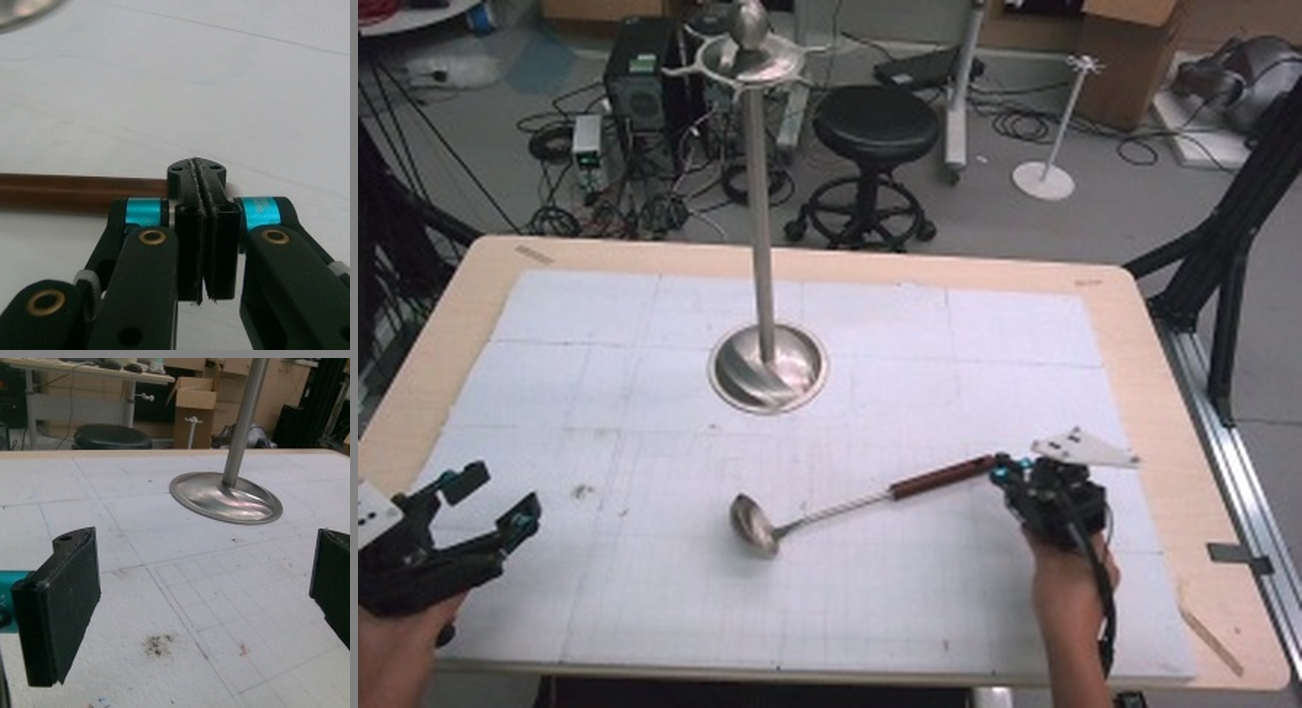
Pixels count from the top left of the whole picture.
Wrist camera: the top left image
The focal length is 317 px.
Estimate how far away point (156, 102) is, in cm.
19.4
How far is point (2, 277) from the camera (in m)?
0.13
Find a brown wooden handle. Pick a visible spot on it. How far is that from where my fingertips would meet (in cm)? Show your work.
Where the fingertips would meet: pixel (185, 198), depth ≈ 11.2 cm
Brown wooden handle: pixel (63, 191), depth ≈ 14.6 cm
Ahead = object depth − fingertip depth = 14.6 − 11.2 = 3.4 cm
Right of the fingertips ≈ -5.3 cm
Down from the fingertips ≈ -0.1 cm
Straight-line distance = √(ahead² + right² + down²) = √(3.4² + (-5.3)² + (-0.1)²) = 6.3 cm
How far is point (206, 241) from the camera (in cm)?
7.8
